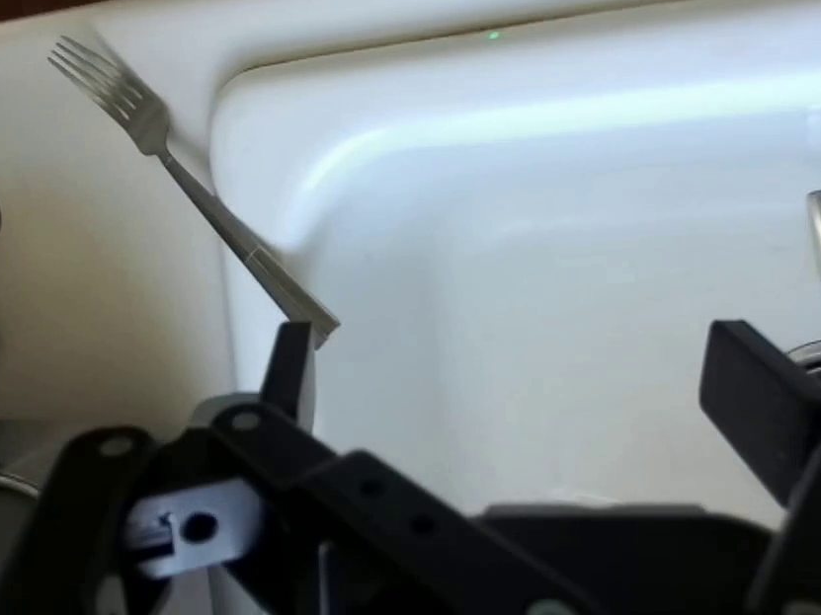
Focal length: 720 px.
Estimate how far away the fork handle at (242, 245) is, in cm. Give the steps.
Real size: about 12.6 cm
Edges: (160, 159), (328, 335)
Size in the image = sqrt((328 - 160)^2 + (335 - 159)^2) = 243 px
Depth = focal length * real size / size in the image = 720 * 12.6 / 243 = 37.3 cm
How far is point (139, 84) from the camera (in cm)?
38.0
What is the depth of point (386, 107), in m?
0.332
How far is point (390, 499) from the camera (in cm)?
9.0
